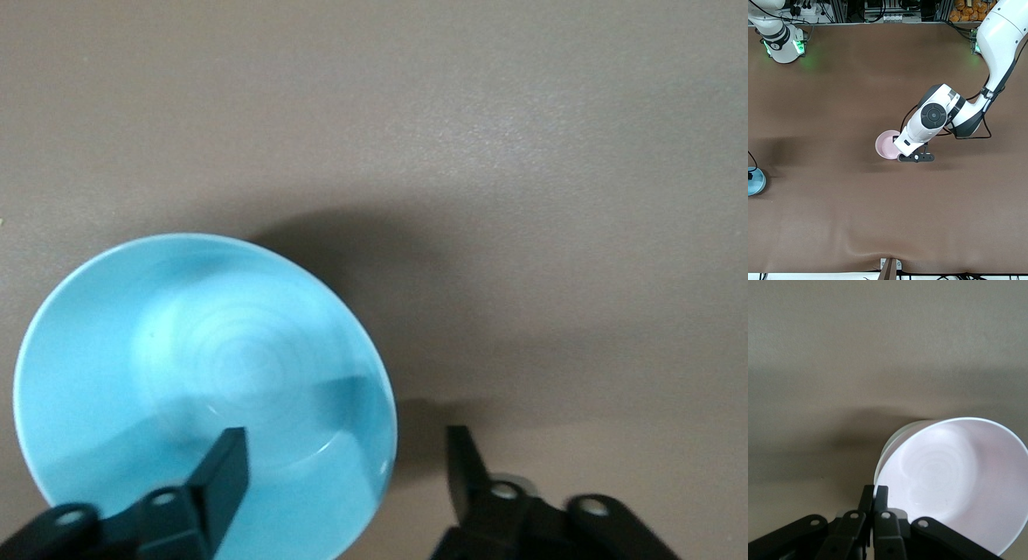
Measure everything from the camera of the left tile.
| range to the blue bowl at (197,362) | 18.5 centimeters. |
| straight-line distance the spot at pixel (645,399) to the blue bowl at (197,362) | 17.9 centimeters. |
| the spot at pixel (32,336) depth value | 13.8 centimeters. |
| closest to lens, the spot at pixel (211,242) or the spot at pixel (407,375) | The spot at pixel (211,242). |
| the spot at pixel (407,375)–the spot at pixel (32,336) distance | 12.7 centimeters. |
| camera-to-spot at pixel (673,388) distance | 17.3 centimeters. |
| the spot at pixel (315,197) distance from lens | 17.0 centimeters. |
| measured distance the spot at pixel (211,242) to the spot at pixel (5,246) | 10.1 centimeters. |
